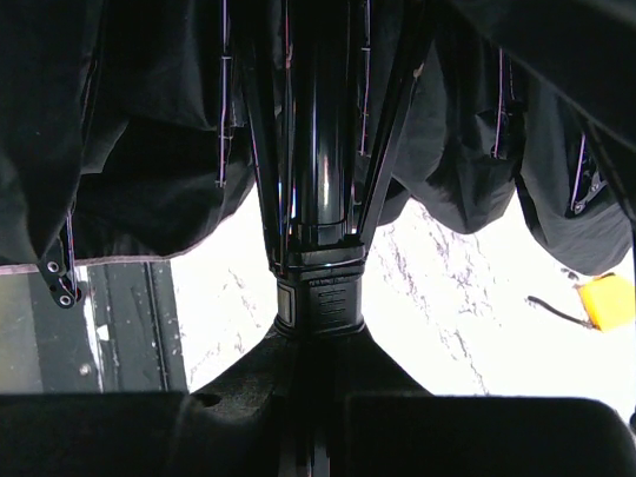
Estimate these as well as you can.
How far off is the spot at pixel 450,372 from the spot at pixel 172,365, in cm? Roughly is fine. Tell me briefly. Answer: Between the spot at pixel 172,365 and the spot at pixel 450,372, the distance is 31 centimetres.
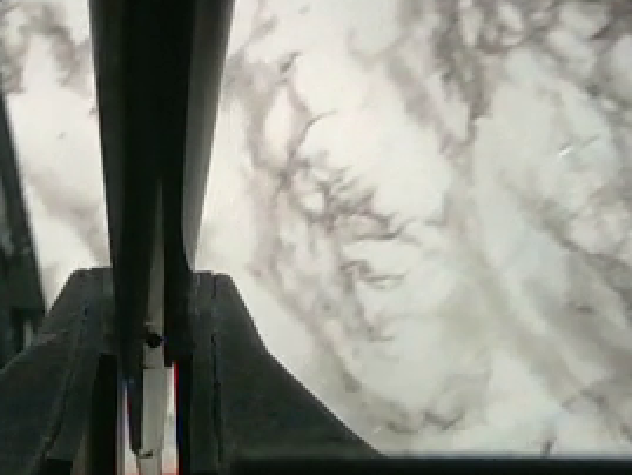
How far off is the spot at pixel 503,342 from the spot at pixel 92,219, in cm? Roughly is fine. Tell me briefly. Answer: Between the spot at pixel 92,219 and the spot at pixel 503,342, the distance is 29 centimetres.
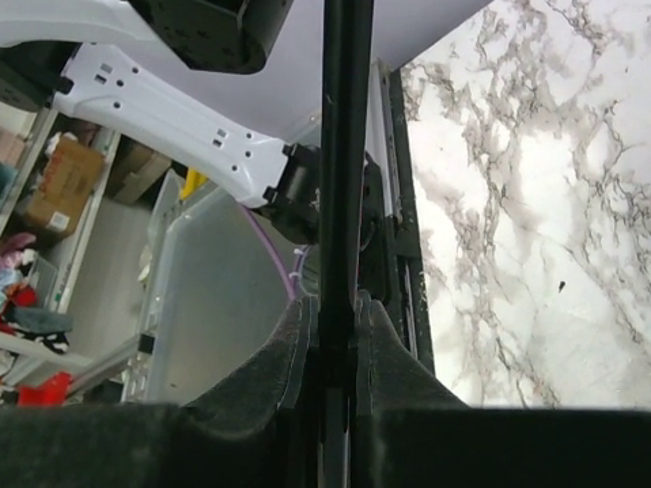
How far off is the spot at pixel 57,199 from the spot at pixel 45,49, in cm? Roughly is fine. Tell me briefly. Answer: Between the spot at pixel 45,49 and the spot at pixel 57,199, the distance is 206 centimetres.
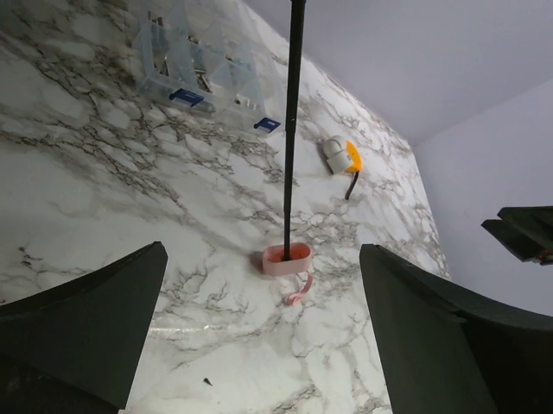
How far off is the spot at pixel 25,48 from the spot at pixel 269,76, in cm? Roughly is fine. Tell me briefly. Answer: Between the spot at pixel 269,76 and the spot at pixel 25,48, the distance is 34 centimetres.
